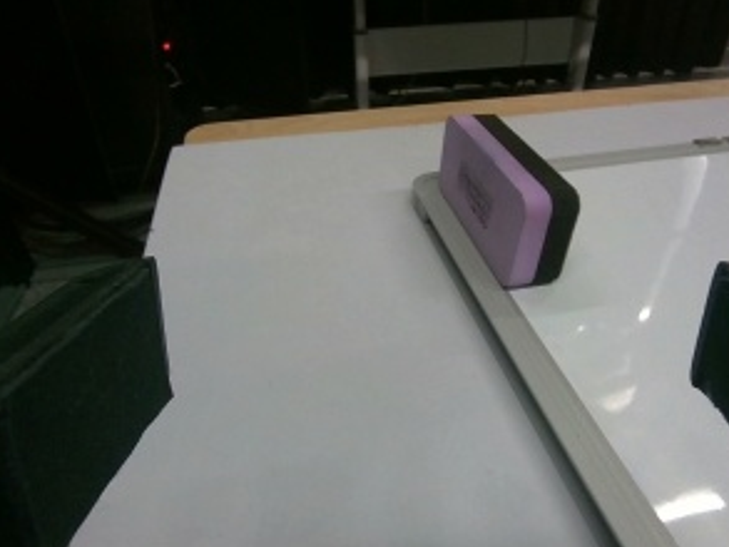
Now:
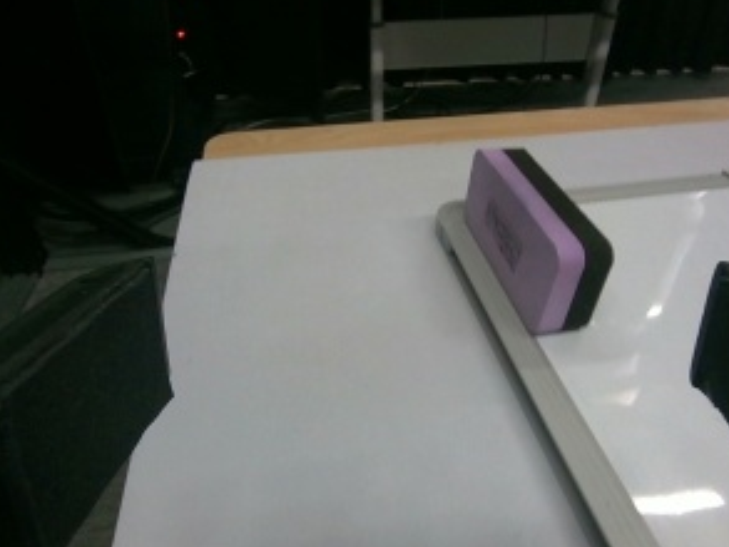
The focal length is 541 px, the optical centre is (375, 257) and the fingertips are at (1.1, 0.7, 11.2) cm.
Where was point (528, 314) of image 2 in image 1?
[500, 267]
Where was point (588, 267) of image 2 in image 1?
[556, 213]
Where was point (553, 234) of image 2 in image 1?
[520, 184]
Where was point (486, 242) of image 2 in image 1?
[459, 205]
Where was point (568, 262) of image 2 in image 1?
[535, 209]
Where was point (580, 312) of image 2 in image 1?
[552, 263]
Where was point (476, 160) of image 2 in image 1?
[447, 125]
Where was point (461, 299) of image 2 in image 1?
[437, 263]
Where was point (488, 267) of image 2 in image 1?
[462, 229]
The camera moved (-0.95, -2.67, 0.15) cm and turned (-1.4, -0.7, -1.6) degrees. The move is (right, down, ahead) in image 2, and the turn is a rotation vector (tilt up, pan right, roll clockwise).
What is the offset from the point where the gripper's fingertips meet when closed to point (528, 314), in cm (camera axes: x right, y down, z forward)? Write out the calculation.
In image 1: (500, 267)
Lens distortion: small
Without the rotation = (500, 267) rotated by (1.4, 0.7, 1.6) degrees = (507, 257)
Disparity in y = 257 - 314 = -57 px
Pixels from centre = 257 - 257 = 0 px
Depth = (focal length · move down - pixels from centre · move ahead) / disparity = (541 · (-2.67) - 0 · 0.15) / (-57) = (-1444.47 - 0) / (-57) = -1444.47 / (-57) = 25.3 cm
Right of the camera = (x - centre x) · depth / focal length = (528 - 375) · 25.3 / 541 = 7.2 cm
Down from the camera = (y - centre y) · depth / focal length = (314 - 257) · 25.3 / 541 = 2.7 cm
Offset = (right, down, depth) - fingertips = (7.2, 2.7, 25.3) - (1.1, 0.7, 11.2) = (6.1, 2.0, 14.1) cm
If I closed now, would that point be between the fingertips? no
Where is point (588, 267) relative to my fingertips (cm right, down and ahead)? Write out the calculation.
In image 1: (556, 213)
Lens distortion: small
Without the rotation = (556, 213) rotated by (1.4, 0.7, 1.6) degrees = (565, 205)
Disparity in y = 205 - 267 = -62 px
Pixels from centre = 205 - 257 = -52 px
Depth = (focal length · move down - pixels from centre · move ahead) / disparity = (541 · (-2.67) - (-52) · 0.15) / (-62) = (-1444.47 - (-7.8)) / (-62) = -1436.67 / (-62) = 23.2 cm
Right of the camera = (x - centre x) · depth / focal length = (588 - 375) · 23.2 / 541 = 9.1 cm
Down from the camera = (y - centre y) · depth / focal length = (267 - 257) · 23.2 / 541 = 0.4 cm
Offset = (right, down, depth) - fingertips = (9.1, 0.4, 23.2) - (1.1, 0.7, 11.2) = (8.0, -0.3, 12.0) cm
If I closed now, would that point be between the fingertips? no
